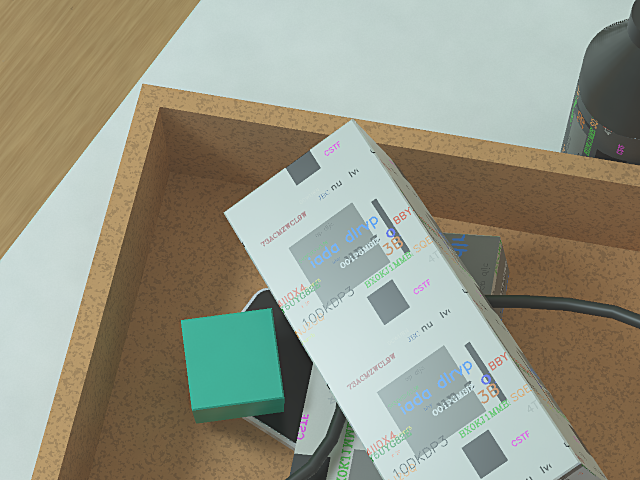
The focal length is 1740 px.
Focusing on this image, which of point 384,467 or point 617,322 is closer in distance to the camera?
point 384,467

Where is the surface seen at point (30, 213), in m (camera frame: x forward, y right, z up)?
(1.710, -0.285, 0.026)

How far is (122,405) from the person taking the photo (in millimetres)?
933

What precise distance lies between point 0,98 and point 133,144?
882 millimetres

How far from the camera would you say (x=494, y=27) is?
3.428 feet

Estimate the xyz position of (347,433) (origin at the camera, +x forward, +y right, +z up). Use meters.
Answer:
(0.878, 0.014, -0.098)

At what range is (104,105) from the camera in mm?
1766

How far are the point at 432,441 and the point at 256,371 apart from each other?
13.0cm

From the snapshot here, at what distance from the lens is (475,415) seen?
2.553ft

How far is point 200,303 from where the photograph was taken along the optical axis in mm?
960

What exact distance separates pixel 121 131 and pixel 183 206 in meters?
0.06

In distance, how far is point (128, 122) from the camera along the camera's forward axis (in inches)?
39.98

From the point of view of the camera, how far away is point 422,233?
2.671 ft

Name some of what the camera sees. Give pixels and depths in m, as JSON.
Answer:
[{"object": "cube", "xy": [233, 365], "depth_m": 0.880}]

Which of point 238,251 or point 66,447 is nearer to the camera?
point 66,447

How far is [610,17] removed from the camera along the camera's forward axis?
1.05m

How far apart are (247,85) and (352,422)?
29.3cm

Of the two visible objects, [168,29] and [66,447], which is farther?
[168,29]
